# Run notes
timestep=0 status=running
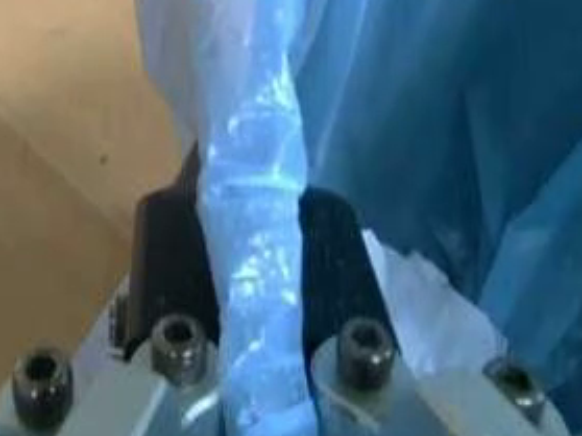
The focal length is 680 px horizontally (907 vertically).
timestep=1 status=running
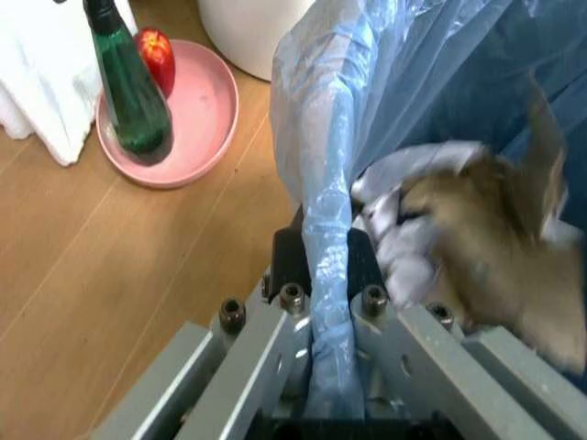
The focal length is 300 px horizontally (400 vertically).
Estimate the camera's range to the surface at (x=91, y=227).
approx. 40.5 cm

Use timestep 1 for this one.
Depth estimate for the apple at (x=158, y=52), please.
approx. 42.3 cm

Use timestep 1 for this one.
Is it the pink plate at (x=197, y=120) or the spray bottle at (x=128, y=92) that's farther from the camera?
the pink plate

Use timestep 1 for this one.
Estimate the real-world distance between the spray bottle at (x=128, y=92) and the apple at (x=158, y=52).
approx. 8.8 cm

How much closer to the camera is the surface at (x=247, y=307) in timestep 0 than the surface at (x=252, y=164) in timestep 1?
37.1 cm

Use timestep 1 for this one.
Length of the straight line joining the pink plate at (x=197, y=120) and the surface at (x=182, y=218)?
approx. 12.6 cm

